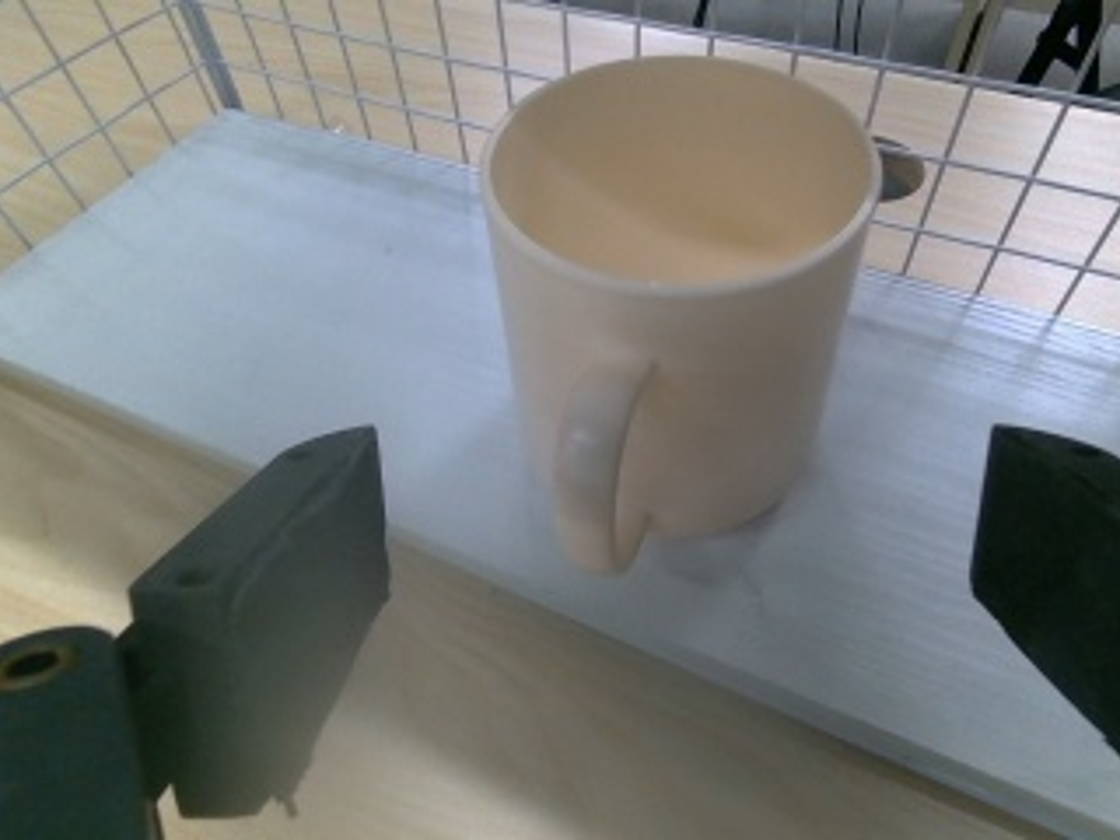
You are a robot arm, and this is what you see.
Check whether the cream mug measures more than 5 inches from side to side.
No.

How long is it, the cream mug? In inches, please. Number only.
4.5

what is distance of the cream mug to the camera
In inches, please. Number only.
7.7

